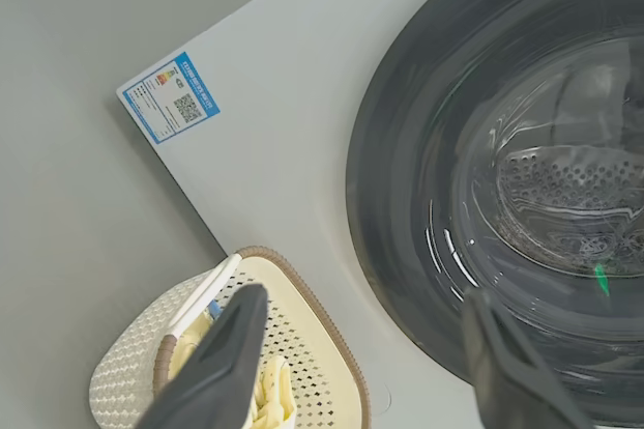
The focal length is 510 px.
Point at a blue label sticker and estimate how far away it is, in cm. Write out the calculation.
Position in the image: (168, 96)
Endpoints: (152, 71), (185, 129)
Size in pixels = √((185 − 152)² + (129 − 71)²) = 67 px
True size ≈ 6.2 cm
Depth = focal length × true size / size in pixels = 510 × 6.2 / 67 = 47.2 cm
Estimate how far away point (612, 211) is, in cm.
49.3
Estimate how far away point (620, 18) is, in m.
0.366
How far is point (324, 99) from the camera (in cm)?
45.8
